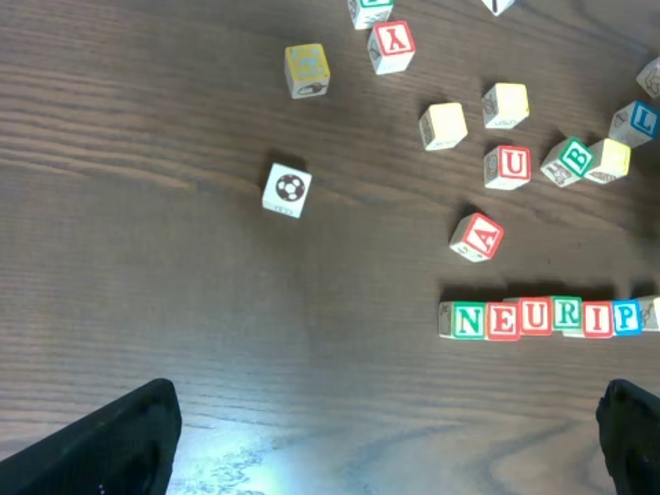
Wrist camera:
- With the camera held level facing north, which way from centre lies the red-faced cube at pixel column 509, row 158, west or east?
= east
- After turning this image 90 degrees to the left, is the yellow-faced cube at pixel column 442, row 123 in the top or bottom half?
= top
